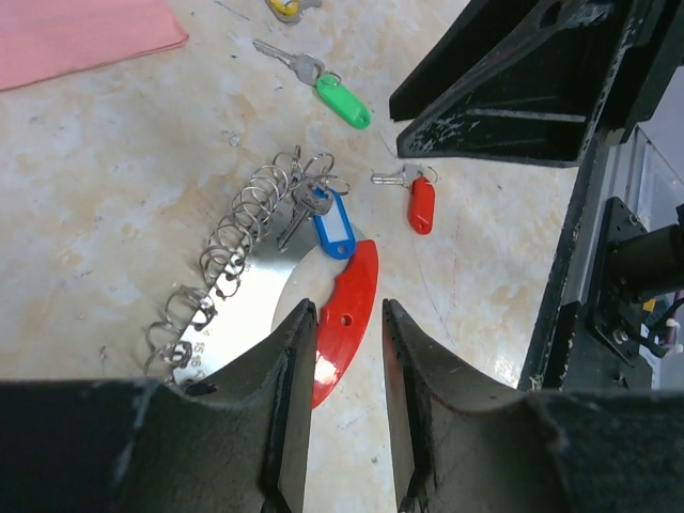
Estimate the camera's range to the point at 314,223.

around 259 millimetres

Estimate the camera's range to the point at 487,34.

around 187 millimetres

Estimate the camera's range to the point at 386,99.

around 335 millimetres

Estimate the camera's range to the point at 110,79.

around 220 millimetres

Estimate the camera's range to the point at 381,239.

around 285 millimetres

